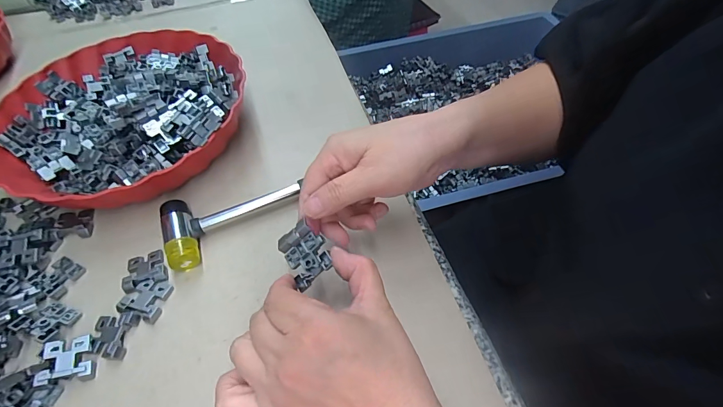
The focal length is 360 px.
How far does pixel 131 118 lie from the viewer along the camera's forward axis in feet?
1.062

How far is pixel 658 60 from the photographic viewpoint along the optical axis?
0.201m

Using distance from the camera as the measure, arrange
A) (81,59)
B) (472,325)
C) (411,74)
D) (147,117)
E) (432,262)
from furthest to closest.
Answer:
1. (411,74)
2. (81,59)
3. (147,117)
4. (432,262)
5. (472,325)

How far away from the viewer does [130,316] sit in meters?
0.271

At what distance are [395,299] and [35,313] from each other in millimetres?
270

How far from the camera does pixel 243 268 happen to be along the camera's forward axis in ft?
0.978

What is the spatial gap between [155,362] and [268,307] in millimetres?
121

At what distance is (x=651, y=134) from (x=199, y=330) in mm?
317

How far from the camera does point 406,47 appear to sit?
76.4 centimetres

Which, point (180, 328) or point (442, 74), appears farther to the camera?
point (442, 74)

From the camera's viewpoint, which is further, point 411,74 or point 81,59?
point 411,74

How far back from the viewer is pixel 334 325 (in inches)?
7.18

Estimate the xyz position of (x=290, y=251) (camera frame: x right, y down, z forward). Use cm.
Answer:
(-4.9, 3.4, 25.4)

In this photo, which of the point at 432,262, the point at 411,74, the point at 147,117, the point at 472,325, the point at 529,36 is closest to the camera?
the point at 472,325

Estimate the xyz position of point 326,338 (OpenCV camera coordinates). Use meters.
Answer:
(-0.017, 0.066, 0.177)

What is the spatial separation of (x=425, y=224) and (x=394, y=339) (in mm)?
138

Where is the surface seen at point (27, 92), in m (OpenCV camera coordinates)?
(-0.359, -0.119, 0.393)

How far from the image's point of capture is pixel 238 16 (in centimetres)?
55.8

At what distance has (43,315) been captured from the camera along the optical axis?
0.895 ft

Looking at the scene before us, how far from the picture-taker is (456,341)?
0.254 m

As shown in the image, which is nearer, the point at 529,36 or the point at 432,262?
the point at 432,262

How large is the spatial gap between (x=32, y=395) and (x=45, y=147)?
236 mm
